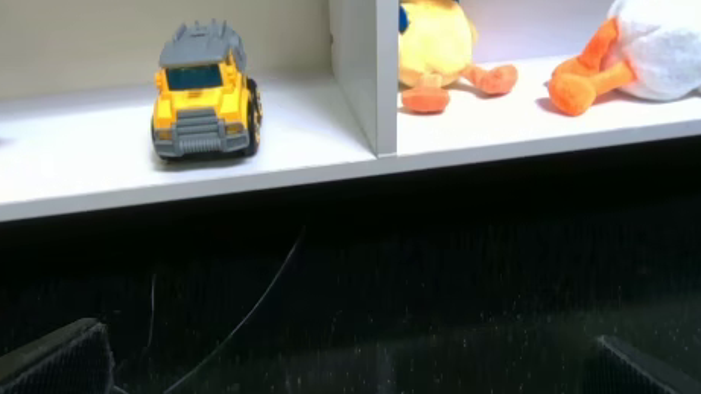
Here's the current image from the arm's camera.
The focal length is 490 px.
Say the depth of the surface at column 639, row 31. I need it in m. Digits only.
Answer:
0.334
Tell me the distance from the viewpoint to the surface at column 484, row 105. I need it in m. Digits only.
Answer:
0.356
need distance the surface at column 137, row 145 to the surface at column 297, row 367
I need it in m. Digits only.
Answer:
0.187
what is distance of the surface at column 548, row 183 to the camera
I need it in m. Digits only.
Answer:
0.446
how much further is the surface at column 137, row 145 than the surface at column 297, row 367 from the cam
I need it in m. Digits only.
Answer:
0.053
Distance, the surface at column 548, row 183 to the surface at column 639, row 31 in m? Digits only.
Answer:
0.148
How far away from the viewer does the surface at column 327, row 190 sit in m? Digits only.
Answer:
0.448
